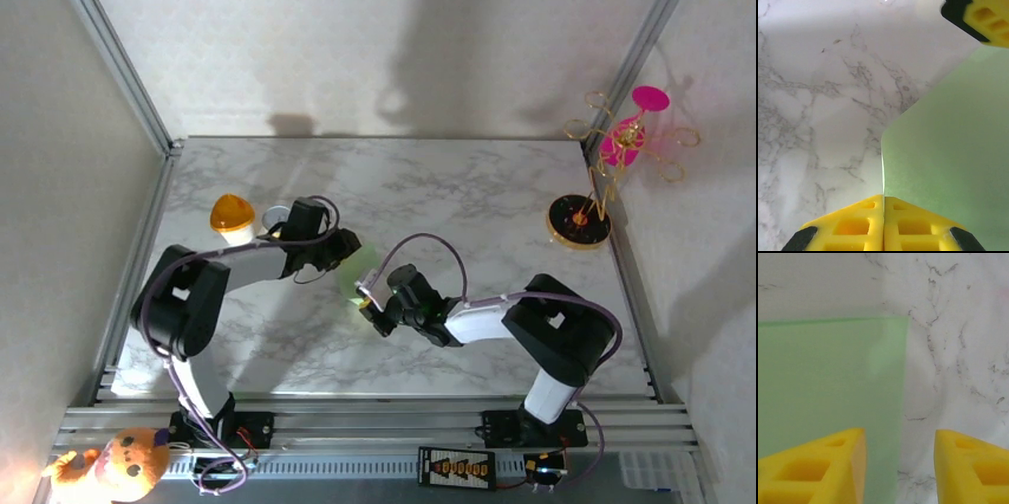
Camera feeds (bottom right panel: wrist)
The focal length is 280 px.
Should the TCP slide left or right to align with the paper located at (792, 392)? Left, that's it.
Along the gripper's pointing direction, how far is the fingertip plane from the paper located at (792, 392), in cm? About 2.4 centimeters along the axis.
